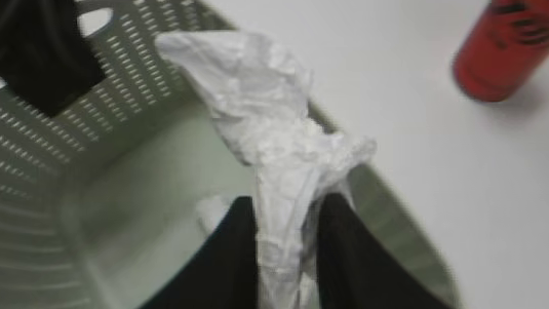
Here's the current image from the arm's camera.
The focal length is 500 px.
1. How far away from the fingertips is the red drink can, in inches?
10.4
